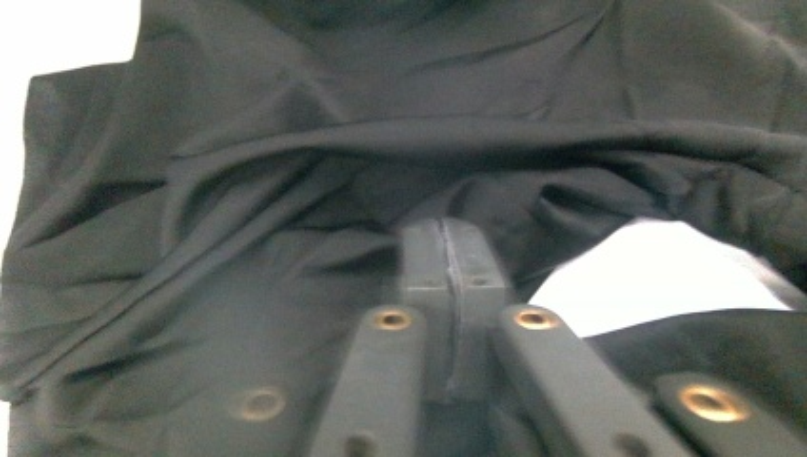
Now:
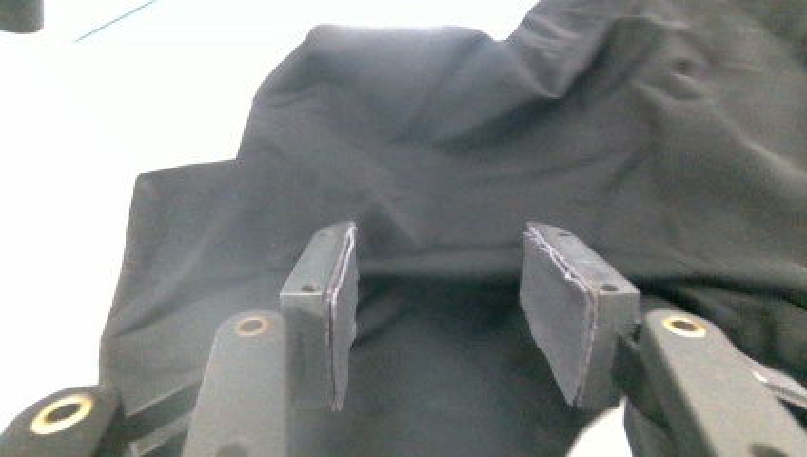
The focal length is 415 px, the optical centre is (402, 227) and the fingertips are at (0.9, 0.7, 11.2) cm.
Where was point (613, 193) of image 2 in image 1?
[568, 67]
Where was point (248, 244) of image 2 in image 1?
[158, 141]
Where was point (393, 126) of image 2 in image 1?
[319, 7]
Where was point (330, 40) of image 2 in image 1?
out of view
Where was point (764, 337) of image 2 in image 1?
[716, 203]
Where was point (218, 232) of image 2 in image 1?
[123, 129]
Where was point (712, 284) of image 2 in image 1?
[663, 151]
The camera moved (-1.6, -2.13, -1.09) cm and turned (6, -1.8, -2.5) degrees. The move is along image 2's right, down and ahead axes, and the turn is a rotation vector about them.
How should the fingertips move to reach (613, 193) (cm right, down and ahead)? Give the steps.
Match in image 1: (568, 67)
Lens distortion: small
With the camera's turn undone = (568, 67) rotated by (-6, 1.8, 2.5) degrees = (583, 121)
Parallax in y = 121 - 193 = -72 px
Pixels from centre = 121 - 227 = -106 px
Depth = (focal length × move down - pixels from centre × move ahead) / parallax = (415 × (-2.13) - (-106) × (-1.09)) / (-72) = (-883.95 - 115.54) / (-72) = -999.49 / (-72) = 13.9 cm
Right of the camera = (x - centre x) × depth / focal length = (613 - 402) × 13.9 / 415 = 7.1 cm
Down from the camera = (y - centre y) × depth / focal length = (193 - 227) × 13.9 / 415 = -1.1 cm
Offset = (right, down, depth) - fingertips = (7.1, -1.1, 13.9) - (0.9, 0.7, 11.2) = (6.2, -1.8, 2.7) cm
Between the fingers? no
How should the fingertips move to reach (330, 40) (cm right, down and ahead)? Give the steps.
Match in image 1: out of view, so can't triangulate
Estimated depth ≈ 20.0 cm
Right of the camera = (x - centre x) × depth / focal length = (330 - 402) × 20.0 / 415 = -3.5 cm
Down from the camera = (y - centre y) × depth / focal length = (40 - 227) × 20.0 / 415 = -9.0 cm
Offset = (right, down, depth) - fingertips = (-3.5, -9.0, 20.0) - (0.9, 0.7, 11.2) = (-4.4, -9.7, 8.8) cm
Between the fingers? no
